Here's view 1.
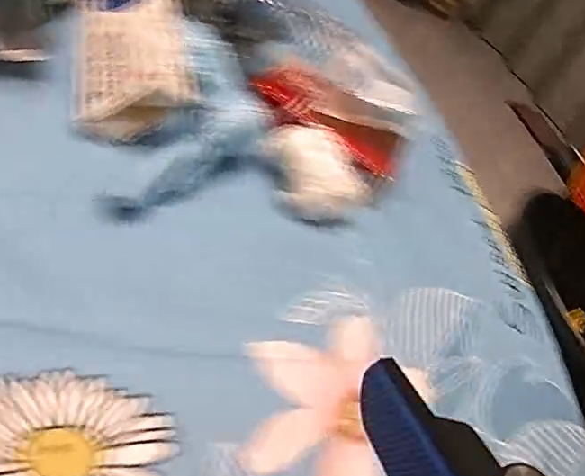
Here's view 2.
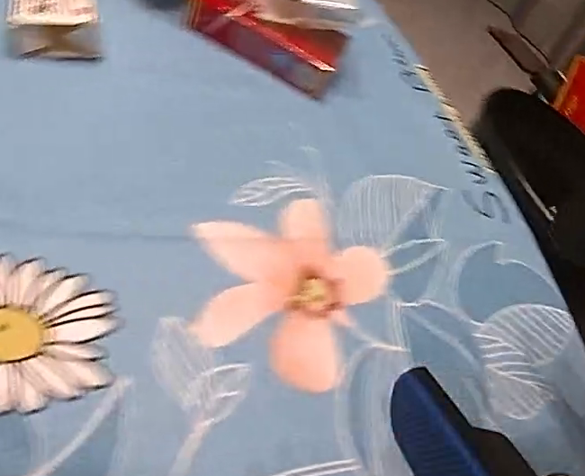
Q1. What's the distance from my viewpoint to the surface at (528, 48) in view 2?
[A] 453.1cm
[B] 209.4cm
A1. B

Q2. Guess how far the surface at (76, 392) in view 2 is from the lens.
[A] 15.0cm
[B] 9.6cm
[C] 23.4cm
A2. A

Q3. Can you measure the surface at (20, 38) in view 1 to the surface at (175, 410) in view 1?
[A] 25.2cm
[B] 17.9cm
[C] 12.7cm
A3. B

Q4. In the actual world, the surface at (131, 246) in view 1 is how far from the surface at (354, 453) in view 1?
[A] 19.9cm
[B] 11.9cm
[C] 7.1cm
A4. B

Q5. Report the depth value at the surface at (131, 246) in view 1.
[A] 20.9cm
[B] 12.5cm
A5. A

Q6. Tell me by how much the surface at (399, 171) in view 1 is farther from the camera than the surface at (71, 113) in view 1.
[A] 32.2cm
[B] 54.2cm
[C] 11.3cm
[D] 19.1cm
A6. C

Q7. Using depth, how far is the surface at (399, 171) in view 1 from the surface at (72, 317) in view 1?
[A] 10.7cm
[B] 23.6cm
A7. B

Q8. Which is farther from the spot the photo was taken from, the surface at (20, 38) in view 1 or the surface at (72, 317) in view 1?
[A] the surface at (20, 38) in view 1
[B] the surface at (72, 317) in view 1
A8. A

